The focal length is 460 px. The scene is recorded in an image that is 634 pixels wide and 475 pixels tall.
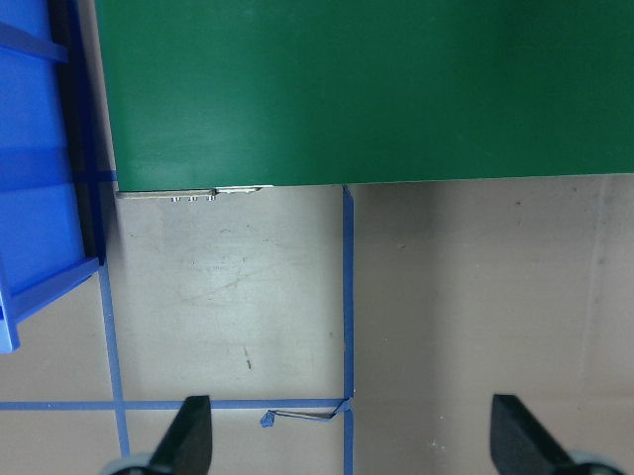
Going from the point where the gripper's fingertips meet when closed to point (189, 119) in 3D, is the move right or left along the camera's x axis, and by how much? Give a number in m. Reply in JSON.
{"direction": "left", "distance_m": 0.112}

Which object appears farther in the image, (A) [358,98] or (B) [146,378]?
(B) [146,378]

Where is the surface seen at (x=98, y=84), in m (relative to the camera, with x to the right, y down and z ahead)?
(-0.198, -0.139, 0.411)

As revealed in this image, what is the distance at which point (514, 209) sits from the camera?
43.4 centimetres

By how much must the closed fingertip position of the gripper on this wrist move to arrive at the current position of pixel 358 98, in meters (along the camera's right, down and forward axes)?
(0.017, -0.165, 0.189)

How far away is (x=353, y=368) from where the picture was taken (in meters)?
0.470

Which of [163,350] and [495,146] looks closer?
[495,146]

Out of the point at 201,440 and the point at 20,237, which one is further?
the point at 20,237

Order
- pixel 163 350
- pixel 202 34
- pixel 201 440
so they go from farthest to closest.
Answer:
pixel 163 350, pixel 202 34, pixel 201 440

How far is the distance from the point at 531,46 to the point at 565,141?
0.076 meters

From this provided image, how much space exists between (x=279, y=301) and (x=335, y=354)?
7.9 cm

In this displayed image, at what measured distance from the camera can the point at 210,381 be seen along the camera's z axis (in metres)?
0.473

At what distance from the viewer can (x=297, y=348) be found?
0.465 metres

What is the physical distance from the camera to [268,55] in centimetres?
34.3

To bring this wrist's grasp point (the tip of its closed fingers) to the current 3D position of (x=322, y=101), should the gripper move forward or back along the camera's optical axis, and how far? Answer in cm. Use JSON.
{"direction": "forward", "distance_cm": 19.0}

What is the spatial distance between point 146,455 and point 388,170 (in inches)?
15.51

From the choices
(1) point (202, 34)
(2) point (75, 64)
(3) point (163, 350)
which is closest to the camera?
(1) point (202, 34)

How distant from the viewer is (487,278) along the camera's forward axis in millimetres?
449

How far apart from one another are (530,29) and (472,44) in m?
0.044

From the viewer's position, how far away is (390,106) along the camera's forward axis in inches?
13.80

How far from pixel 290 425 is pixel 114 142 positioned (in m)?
0.326

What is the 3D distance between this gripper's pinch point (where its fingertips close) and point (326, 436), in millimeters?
360

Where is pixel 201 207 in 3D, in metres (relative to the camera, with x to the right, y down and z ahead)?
(-0.112, -0.030, 0.435)

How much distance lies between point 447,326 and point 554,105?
225 mm

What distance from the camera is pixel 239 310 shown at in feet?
1.498

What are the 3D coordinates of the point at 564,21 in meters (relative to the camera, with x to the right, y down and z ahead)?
(0.180, -0.161, 0.337)

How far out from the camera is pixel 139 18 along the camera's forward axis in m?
0.337
